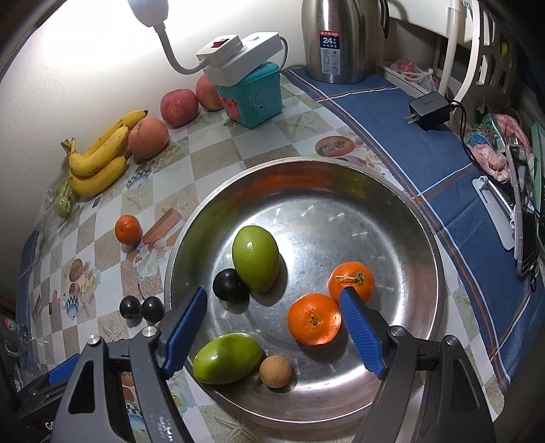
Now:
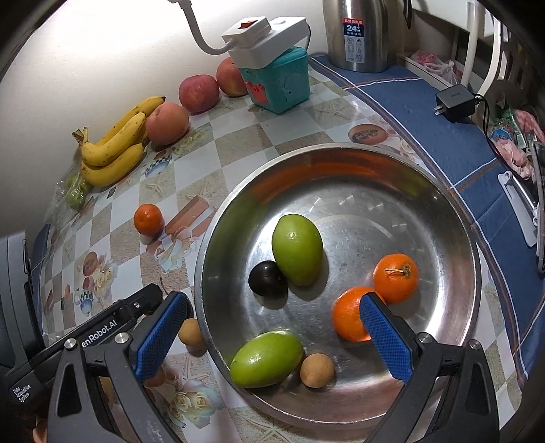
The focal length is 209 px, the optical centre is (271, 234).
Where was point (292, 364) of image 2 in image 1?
[250, 364]
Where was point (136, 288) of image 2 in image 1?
[117, 293]
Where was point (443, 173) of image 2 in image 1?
[410, 181]
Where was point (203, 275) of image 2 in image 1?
[172, 281]
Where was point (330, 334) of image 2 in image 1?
[288, 338]
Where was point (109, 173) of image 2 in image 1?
[94, 184]
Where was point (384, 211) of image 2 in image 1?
[345, 220]
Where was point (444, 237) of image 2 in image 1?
[405, 245]
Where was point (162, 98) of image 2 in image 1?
[145, 112]
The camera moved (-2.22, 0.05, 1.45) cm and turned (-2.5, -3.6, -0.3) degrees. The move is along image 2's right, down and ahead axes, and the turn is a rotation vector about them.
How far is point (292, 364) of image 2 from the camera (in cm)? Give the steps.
Same point in image 1: (250, 364)
Lens distortion: too large to triangulate
Estimated depth ≈ 12.1 cm
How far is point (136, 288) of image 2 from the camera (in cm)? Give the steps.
Same point in image 1: (117, 293)
Lens distortion: too large to triangulate
Estimated depth ≈ 20.3 cm
